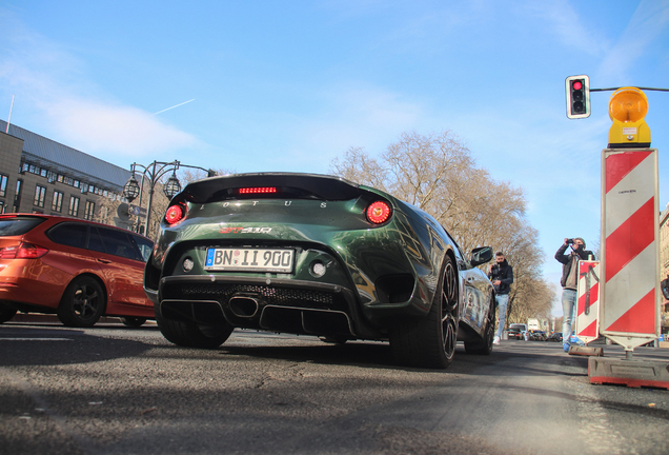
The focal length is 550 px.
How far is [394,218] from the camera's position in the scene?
359 centimetres

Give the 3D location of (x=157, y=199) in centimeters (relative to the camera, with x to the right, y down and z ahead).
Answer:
(-1537, -242, 4800)

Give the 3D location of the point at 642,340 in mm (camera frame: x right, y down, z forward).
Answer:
(2031, 746, 3654)

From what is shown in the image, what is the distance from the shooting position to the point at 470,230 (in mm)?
41594

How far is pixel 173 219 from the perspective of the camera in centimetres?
409

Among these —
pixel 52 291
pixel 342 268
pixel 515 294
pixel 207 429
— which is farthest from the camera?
pixel 515 294

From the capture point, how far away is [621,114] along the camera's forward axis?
4.09m

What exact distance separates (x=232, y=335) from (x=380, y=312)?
441cm

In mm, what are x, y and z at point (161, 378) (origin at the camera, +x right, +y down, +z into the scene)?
(-842, 734, 2693)

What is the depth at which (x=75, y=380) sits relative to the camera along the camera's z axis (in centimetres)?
245

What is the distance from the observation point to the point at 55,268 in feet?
23.0

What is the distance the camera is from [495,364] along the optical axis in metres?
5.16

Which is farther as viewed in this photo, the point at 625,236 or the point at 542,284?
the point at 542,284

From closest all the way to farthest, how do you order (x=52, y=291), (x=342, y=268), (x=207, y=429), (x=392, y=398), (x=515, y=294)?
1. (x=207, y=429)
2. (x=392, y=398)
3. (x=342, y=268)
4. (x=52, y=291)
5. (x=515, y=294)

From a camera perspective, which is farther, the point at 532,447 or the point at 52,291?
the point at 52,291

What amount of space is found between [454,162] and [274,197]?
34.1 meters

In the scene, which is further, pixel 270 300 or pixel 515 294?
pixel 515 294

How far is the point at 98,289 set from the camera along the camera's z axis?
25.4 feet

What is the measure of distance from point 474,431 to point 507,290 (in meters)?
9.65

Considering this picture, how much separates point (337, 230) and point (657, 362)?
235 cm

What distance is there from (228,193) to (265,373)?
4.60 feet

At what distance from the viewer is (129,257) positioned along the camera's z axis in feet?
27.8

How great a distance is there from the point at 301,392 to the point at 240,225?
4.71 feet
